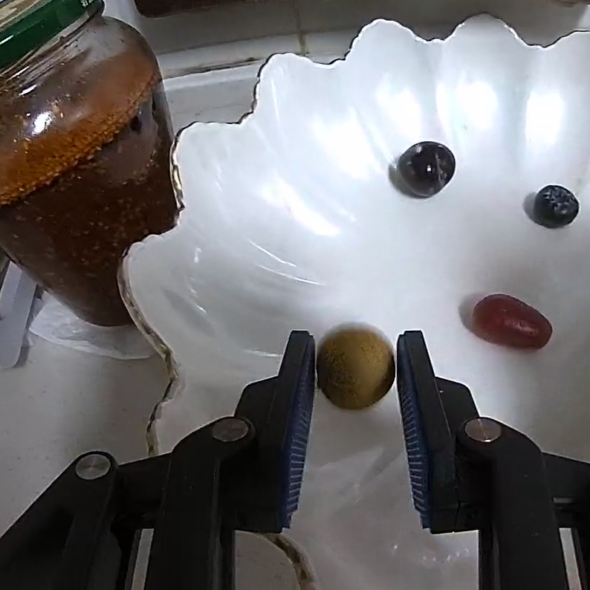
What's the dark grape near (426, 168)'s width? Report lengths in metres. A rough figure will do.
0.03

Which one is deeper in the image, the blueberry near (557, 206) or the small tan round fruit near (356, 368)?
blueberry

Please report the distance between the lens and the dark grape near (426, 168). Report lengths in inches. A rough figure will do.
9

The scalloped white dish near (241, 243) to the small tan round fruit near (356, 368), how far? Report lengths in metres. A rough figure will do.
0.09

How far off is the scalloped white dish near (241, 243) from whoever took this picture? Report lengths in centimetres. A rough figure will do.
18

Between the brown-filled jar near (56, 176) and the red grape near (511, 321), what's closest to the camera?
brown-filled jar

